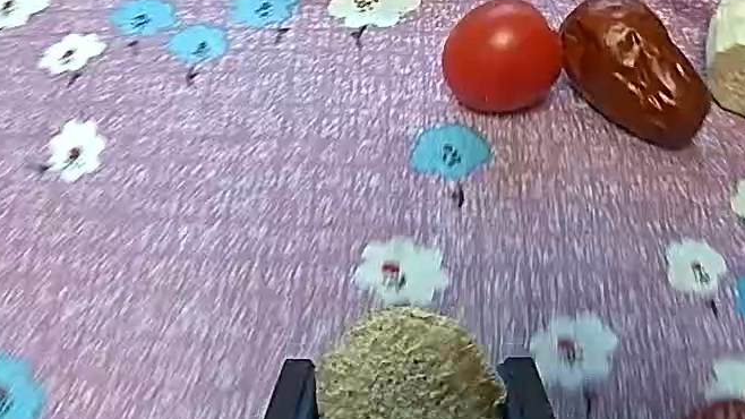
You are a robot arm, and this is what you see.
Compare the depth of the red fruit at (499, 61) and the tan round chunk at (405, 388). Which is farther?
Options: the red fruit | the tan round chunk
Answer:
the red fruit
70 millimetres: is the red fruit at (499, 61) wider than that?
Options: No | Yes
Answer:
No
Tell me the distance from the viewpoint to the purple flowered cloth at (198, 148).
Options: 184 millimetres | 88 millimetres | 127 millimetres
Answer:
184 millimetres
